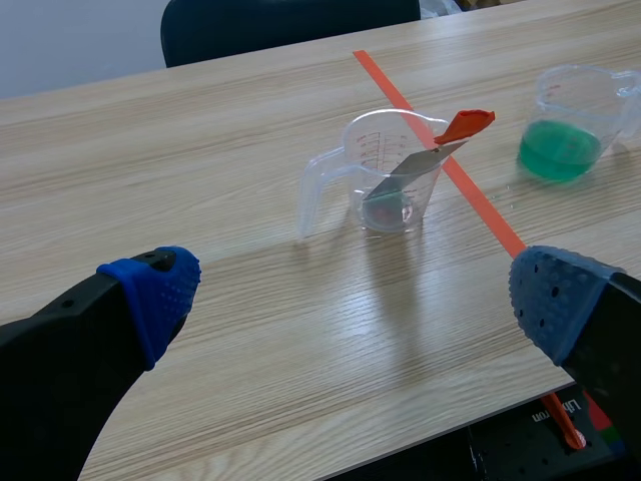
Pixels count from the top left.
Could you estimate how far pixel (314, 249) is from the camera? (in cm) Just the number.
37.4
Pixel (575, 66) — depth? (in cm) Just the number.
39.6
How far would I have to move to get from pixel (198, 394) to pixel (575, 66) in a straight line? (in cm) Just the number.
46.8
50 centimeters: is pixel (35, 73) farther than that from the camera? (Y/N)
Y.
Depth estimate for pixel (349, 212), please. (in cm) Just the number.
40.0
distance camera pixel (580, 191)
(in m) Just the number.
0.406
